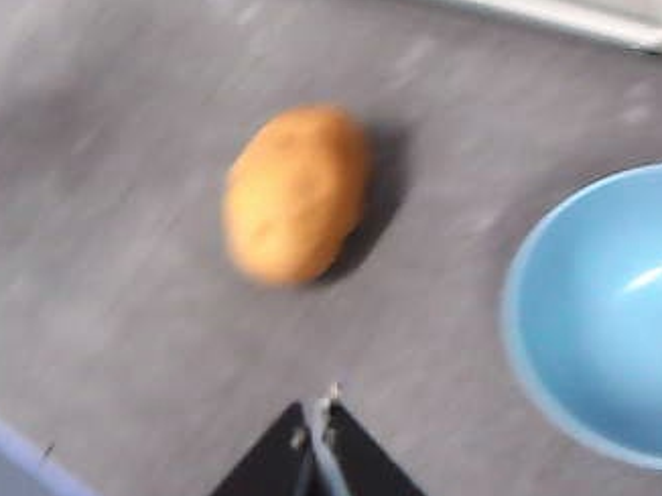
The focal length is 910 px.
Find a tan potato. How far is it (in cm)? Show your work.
Pixel: (295, 181)
Opposite edges: (279, 283), (310, 107)
Span in pixels = √((310 - 279)² + (283 - 107)²) = 179 px
Actual span ≈ 8.7 cm
Depth = focal length · actual span / span in pixels = 910 · 8.7 / 179 = 44.2 cm
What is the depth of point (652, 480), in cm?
36.5
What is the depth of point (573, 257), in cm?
38.4
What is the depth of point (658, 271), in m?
0.39
